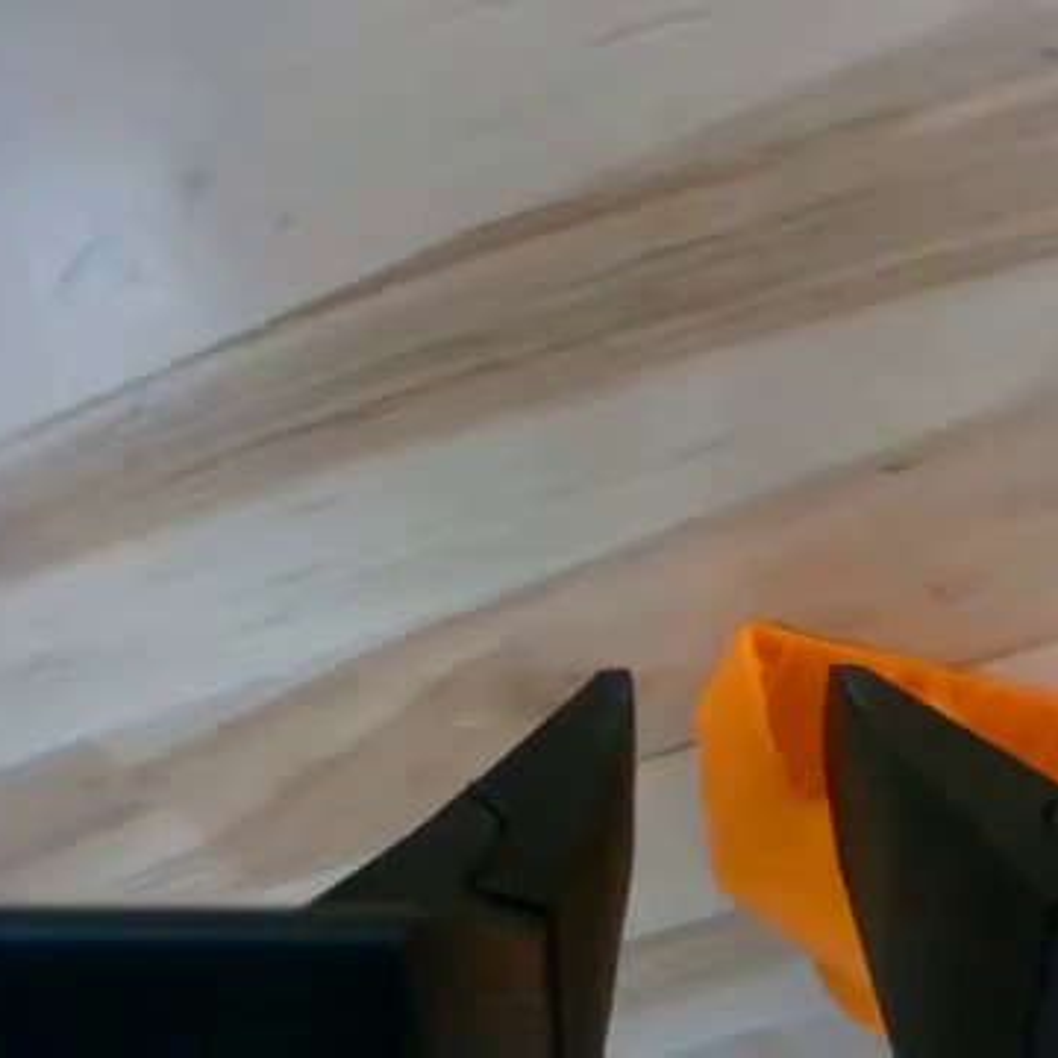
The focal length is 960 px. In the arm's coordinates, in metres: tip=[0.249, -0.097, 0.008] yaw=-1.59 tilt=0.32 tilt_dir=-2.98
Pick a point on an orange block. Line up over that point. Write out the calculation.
Orange block: at (777, 836)
Spot straight below the gripper: (714, 576)
Gap right in the picture ≈ 0.005 m
Gap up in the picture ≈ -0.021 m
Picture right, in the arm's axes = (cos(yaw), sin(yaw)) = (cos(-1.59), sin(-1.59)) = (-0.019, -1.000)
Picture up, in the arm's axes = (-sin(yaw), cos(yaw)) = (1.000, -0.019)
Move = gap right × picture right + gap up × picture up = 0.005 × (-0.019, -1.000) + (-0.021) × (1.000, -0.019) = (-0.021, -0.005) m
Target = tip + move = (0.249, -0.097) + (-0.021, -0.005) = (0.228, -0.102) m
Length of the move = √((-0.021)² + (-0.005)²) = 0.022 m
Already lined up (within 0.02 m)? 0.022 ≥ 0.02, so no
